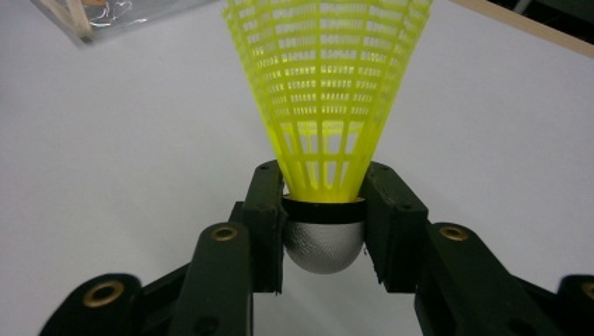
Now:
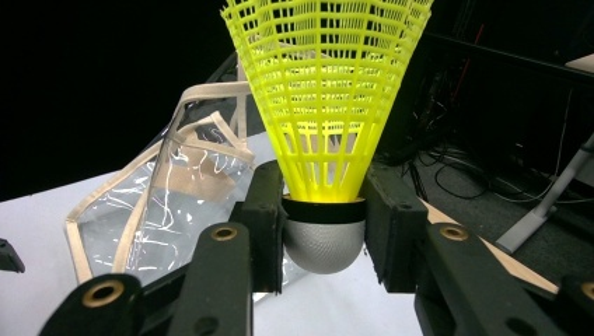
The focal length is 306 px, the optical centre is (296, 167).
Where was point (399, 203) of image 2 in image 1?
on the gripper
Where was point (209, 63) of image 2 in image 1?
out of view
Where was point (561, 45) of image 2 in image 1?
out of view
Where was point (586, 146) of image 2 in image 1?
out of view
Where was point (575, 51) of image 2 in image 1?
out of view
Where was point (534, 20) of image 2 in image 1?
out of view
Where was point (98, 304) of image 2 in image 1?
on the gripper
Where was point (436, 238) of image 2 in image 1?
on the gripper
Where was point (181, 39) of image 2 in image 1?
out of view
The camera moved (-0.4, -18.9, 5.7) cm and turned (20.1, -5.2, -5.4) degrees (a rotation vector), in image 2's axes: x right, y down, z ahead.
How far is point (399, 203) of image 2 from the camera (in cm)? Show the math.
Match in image 1: it moves with the camera, so can't triangulate
Estimated depth ≈ 7.5 cm
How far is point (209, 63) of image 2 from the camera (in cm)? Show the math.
Match in image 1: out of view, so can't triangulate
Estimated depth ≈ 124.9 cm
